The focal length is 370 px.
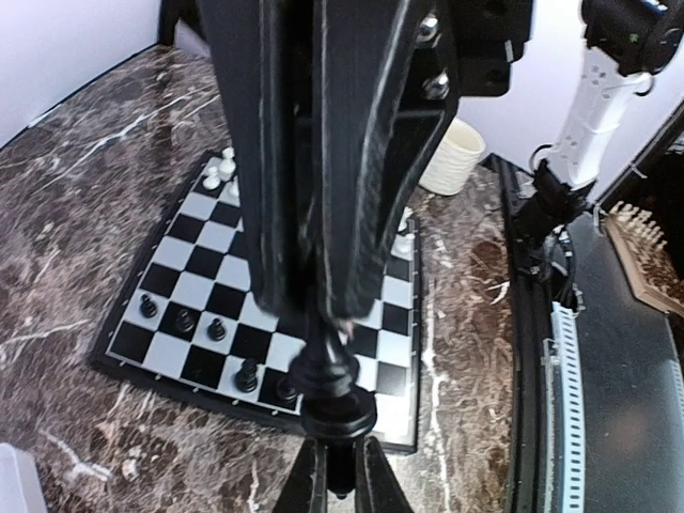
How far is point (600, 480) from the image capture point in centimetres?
30.6

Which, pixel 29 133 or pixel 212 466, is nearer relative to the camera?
pixel 212 466

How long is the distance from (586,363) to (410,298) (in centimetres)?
29.2

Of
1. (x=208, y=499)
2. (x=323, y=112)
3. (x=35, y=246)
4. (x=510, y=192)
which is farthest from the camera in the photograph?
(x=510, y=192)

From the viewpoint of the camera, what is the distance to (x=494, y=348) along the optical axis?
0.384m

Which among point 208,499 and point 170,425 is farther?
point 170,425

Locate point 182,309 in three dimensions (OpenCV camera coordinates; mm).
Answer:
(-123, 42, 281)

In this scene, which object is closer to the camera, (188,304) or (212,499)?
(212,499)

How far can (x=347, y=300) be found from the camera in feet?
0.217

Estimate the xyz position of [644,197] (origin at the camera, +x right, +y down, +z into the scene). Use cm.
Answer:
(71.9, -14.0, 62.5)

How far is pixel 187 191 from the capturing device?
14.47 inches

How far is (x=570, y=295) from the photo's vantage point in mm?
486

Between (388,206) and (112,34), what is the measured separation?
685 millimetres

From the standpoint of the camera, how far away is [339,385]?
0.269 feet

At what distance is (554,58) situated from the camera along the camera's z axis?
504mm

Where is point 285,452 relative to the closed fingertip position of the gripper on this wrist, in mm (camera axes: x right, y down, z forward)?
(-40, 100, 170)

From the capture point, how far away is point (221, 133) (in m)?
0.465

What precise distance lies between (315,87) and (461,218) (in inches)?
19.06

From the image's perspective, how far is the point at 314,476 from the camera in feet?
0.232

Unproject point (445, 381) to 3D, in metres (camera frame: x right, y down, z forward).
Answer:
(0.112, 0.123, 0.342)

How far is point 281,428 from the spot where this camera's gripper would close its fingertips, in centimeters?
18.9

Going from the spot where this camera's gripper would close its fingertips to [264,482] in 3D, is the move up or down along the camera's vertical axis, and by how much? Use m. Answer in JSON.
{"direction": "down", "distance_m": 0.118}

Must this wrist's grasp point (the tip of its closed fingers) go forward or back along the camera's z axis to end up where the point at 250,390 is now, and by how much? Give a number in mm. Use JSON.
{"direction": "forward", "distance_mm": 173}

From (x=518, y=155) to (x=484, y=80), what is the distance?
0.682 metres

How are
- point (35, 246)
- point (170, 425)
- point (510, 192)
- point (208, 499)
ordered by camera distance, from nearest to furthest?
point (208, 499)
point (170, 425)
point (35, 246)
point (510, 192)

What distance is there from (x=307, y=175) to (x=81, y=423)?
0.285 metres

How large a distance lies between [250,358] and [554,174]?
0.433m
